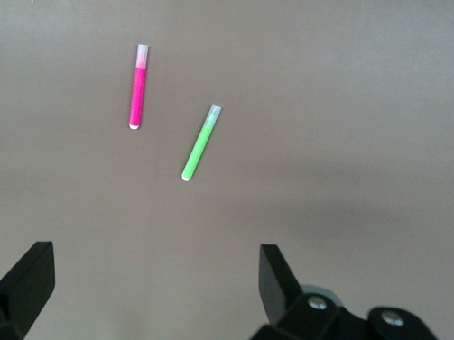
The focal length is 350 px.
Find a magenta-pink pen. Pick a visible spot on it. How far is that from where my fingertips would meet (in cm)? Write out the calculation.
Where the fingertips would meet: pixel (160, 252), depth ≈ 16.4 cm
Magenta-pink pen: pixel (142, 48), depth ≈ 53.8 cm
Ahead = object depth − fingertip depth = 53.8 − 16.4 = 37.4 cm
Right of the fingertips ≈ -5.3 cm
Down from the fingertips ≈ -17.9 cm
Distance = √(ahead² + right² + down²) = √(37.4² + (-5.3)² + (-17.9)²) = 41.8 cm
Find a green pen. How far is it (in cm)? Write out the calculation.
Position in the image: (214, 111)
Edge pixels: (184, 180), (217, 105)
Apparent span = √((217 − 184)² + (180 − 105)²) = 82 px
True span ≈ 13.3 cm
Distance from the camera = focal length × true span / apparent span = 350 × 13.3 / 82 = 56.8 cm
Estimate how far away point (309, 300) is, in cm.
10.5
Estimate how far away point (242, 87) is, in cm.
55.1
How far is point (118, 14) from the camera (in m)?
0.54
